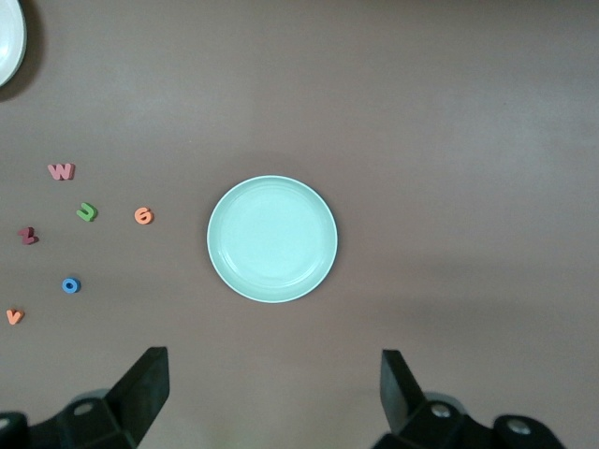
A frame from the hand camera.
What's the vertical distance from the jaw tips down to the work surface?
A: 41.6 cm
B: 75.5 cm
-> A
